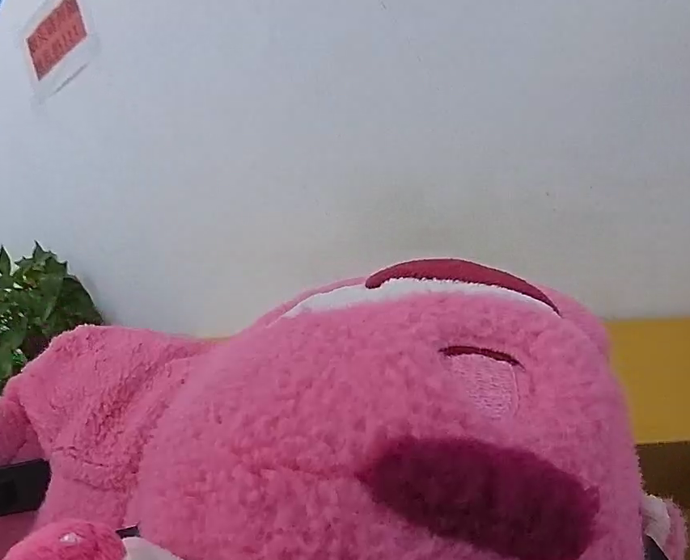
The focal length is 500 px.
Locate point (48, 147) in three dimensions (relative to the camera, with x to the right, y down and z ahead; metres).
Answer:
(-0.686, -0.325, 0.980)

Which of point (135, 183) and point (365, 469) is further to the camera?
point (135, 183)

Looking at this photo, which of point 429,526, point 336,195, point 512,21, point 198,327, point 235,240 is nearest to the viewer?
point 429,526

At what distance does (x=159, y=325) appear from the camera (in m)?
1.09

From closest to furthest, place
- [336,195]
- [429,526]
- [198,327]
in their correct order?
1. [429,526]
2. [336,195]
3. [198,327]

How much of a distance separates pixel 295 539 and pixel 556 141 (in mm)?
606

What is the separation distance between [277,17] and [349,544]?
72.4 cm

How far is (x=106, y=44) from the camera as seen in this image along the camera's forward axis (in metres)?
0.79

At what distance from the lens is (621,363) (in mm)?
552

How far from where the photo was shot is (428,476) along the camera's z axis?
0.06m

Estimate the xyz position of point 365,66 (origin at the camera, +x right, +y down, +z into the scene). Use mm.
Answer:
(23, -289, 628)

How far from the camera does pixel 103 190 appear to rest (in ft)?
3.15

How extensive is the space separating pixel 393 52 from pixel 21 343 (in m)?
1.03

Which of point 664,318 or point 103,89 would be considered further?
point 103,89

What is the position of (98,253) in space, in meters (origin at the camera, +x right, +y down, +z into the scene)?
(-0.580, -0.076, 1.070)

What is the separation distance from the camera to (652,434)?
0.43 metres

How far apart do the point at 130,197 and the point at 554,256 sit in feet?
2.59

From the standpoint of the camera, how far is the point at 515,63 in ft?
1.78

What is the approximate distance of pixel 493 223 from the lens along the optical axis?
655mm

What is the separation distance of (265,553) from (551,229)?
0.64 meters

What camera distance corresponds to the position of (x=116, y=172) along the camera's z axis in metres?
0.92

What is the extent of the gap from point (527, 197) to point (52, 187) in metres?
1.04
